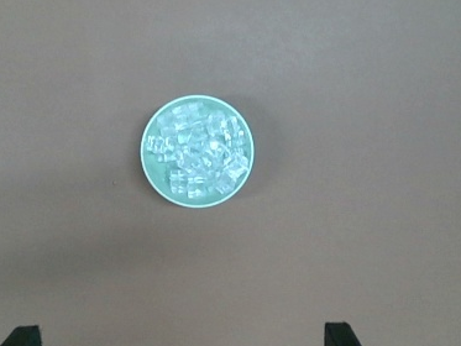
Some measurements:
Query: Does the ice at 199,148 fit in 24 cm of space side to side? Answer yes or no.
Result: yes
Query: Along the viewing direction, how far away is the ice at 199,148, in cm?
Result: 58.4 cm
